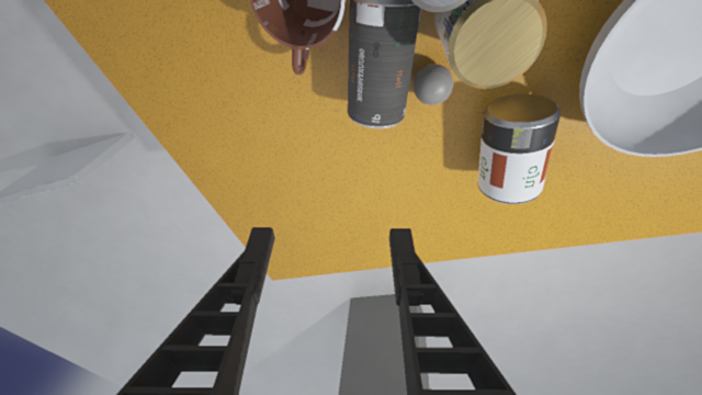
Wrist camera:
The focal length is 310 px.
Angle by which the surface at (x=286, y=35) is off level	85 deg
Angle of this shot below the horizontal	48 deg
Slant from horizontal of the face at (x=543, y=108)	90 deg
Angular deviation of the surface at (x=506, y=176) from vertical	65 deg
